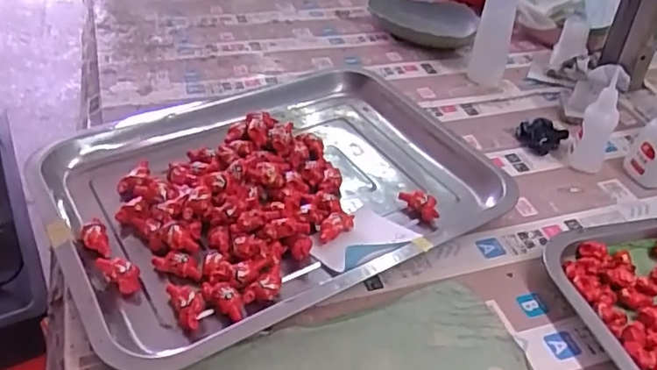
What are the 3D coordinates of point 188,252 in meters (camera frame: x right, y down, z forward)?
(-0.102, 0.049, 0.427)

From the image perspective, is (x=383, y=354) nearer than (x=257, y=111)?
Yes

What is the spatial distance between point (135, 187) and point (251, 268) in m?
0.12

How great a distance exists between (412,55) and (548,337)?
0.41m

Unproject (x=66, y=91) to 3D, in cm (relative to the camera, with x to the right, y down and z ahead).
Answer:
(-92.1, -32.8, 205.0)

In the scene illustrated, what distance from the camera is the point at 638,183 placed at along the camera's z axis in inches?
21.21

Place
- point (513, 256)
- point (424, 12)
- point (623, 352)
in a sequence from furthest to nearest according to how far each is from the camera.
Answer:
1. point (424, 12)
2. point (513, 256)
3. point (623, 352)

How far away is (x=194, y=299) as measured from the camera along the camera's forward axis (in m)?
0.39

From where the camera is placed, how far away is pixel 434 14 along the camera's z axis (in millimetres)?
804

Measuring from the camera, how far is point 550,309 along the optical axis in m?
0.42

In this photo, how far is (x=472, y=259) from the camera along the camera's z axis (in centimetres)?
45.9

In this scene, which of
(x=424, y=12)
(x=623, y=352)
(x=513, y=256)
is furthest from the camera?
(x=424, y=12)

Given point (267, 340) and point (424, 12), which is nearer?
point (267, 340)

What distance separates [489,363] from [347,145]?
25.3 centimetres

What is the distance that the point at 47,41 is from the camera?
236.8cm

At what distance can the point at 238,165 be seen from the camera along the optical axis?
19.15 inches

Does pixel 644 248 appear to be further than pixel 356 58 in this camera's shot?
No

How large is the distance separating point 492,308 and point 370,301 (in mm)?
88

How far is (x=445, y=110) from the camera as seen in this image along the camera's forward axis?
2.029ft

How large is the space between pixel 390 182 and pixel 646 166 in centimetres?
23.2

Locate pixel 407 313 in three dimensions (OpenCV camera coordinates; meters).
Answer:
(0.056, 0.090, 0.409)

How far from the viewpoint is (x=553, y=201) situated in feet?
1.70

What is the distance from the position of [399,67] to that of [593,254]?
339mm
